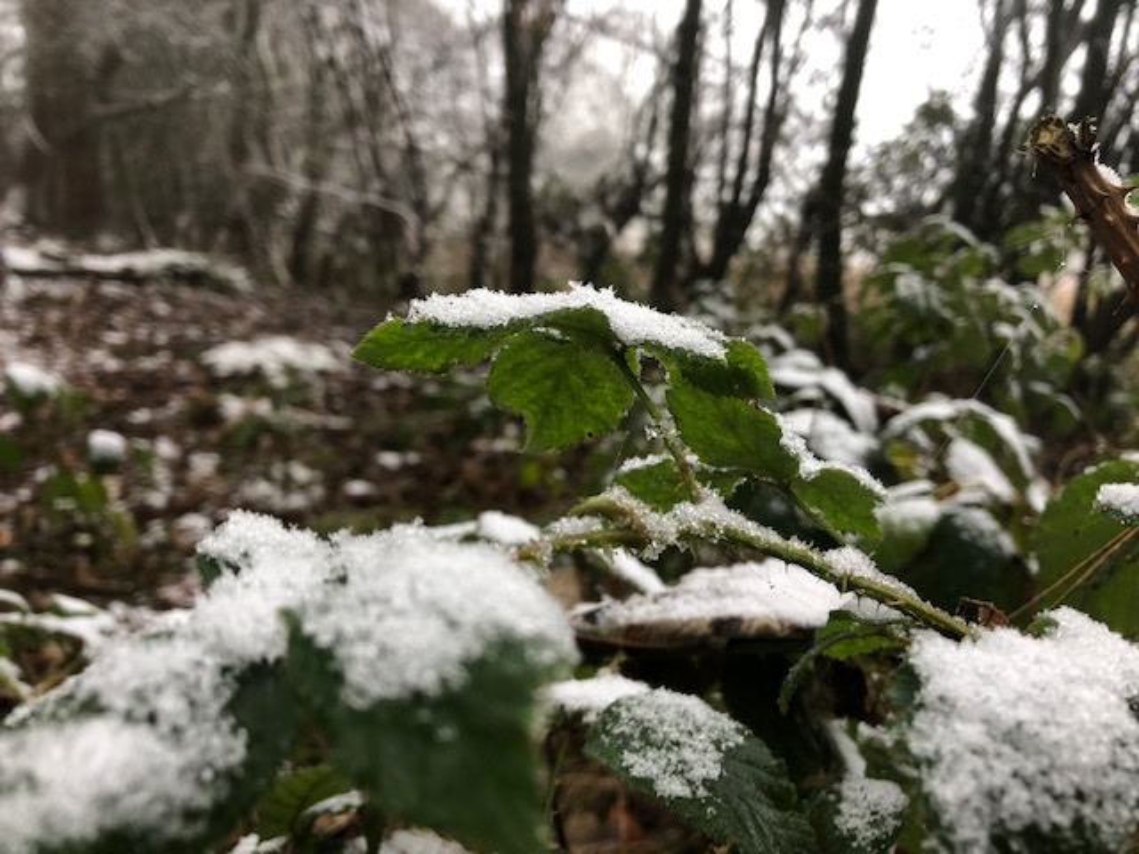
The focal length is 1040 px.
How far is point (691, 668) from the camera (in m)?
0.40
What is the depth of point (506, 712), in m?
0.18
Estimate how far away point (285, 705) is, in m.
0.20
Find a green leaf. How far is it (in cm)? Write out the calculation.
Location: (428, 346)
Edge pixels: (353, 351), (511, 333)
Size in the image = √((511 − 353)² + (351 − 333)²) = 159 px
True size ≈ 4.5 cm
Distance = focal length × true size ÷ size in the image = 1040 × 4.5 ÷ 159 = 29.4 cm
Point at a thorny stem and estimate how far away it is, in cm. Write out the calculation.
Location: (760, 545)
Edge pixels: (522, 548), (970, 630)
Size in the image = √((970 − 522)² + (630 − 548)²) = 455 px
True size ≈ 11.9 cm
Distance = focal length × true size ÷ size in the image = 1040 × 11.9 ÷ 455 = 27.2 cm
